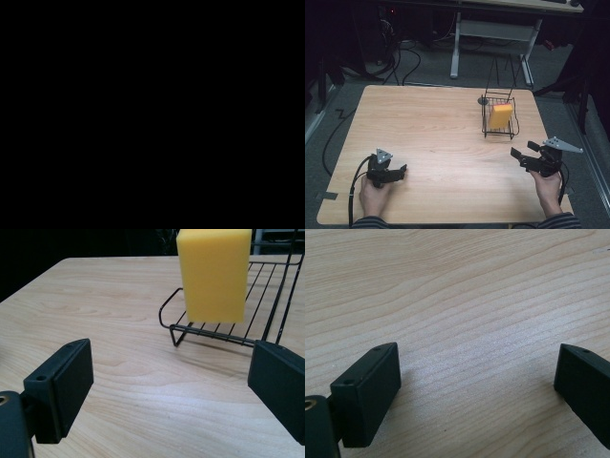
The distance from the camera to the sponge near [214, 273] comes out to 21.6 centimetres.
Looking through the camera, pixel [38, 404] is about 6.4 centimetres away.
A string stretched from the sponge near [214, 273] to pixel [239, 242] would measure 3.7 centimetres.
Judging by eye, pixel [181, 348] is 29.3 centimetres from the camera.
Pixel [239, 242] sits 18.8 centimetres from the camera.
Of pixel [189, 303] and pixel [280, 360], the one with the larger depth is pixel [189, 303].
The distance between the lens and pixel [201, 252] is 20.5 centimetres.
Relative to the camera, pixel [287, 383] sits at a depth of 7.3 centimetres.
